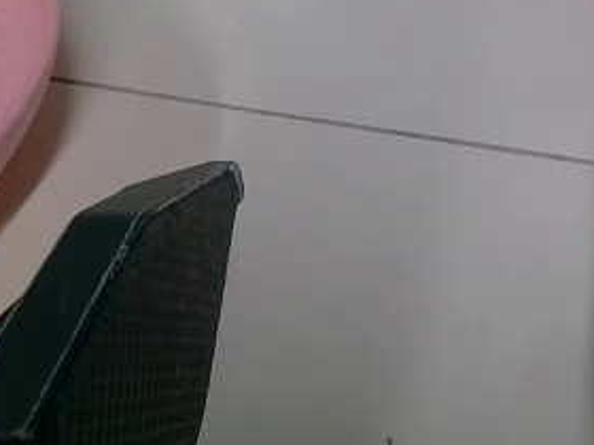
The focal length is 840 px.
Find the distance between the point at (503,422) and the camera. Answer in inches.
about 5.9 inches
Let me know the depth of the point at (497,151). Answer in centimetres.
about 20.5 centimetres
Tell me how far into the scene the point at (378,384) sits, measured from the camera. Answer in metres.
about 0.156 metres
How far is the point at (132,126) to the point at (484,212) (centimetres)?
about 8.8 centimetres
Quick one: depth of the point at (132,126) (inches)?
about 8.3 inches
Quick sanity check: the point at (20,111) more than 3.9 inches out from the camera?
yes
